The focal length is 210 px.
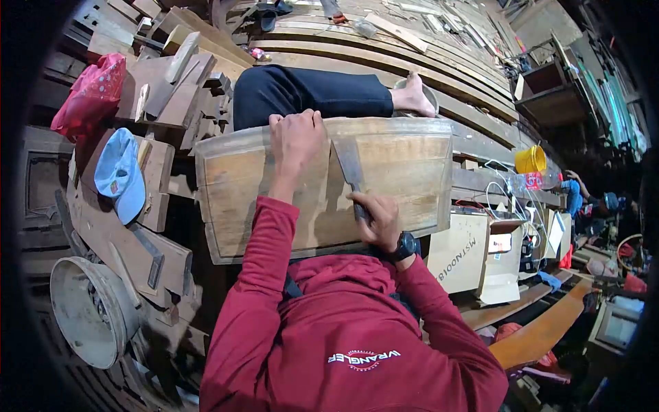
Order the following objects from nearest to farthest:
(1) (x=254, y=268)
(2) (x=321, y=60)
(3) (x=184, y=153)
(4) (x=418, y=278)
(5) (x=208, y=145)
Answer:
(1) (x=254, y=268)
(5) (x=208, y=145)
(4) (x=418, y=278)
(3) (x=184, y=153)
(2) (x=321, y=60)

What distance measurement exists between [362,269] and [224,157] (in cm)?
35.1

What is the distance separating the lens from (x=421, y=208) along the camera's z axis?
1.478 ft

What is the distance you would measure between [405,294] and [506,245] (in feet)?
2.07

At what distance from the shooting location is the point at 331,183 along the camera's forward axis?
0.41 metres

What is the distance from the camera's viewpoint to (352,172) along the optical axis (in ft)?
1.25

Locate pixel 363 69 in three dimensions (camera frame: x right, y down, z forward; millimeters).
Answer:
(158, -777, 1047)

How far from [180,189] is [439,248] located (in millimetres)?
877

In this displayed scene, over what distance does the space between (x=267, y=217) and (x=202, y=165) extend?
0.19 m

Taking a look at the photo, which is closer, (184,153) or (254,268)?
(254,268)

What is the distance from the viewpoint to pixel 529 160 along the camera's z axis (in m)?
1.29

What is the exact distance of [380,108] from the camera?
1.547ft

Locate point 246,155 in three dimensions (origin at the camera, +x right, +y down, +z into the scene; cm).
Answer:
(-16.6, -8.7, 35.7)

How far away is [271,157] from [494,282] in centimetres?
89.0

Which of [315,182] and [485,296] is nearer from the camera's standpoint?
[315,182]

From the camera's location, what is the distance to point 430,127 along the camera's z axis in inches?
17.18

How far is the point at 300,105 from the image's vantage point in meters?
0.41

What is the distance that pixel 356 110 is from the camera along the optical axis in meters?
0.45

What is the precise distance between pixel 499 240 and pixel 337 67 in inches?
47.18

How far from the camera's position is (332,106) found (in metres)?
0.43

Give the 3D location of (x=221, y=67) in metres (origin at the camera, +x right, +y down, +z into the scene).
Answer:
(-0.512, -0.601, 0.687)

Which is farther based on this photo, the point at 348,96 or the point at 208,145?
the point at 348,96

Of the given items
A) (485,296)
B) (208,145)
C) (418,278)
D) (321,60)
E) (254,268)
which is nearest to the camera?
(254,268)
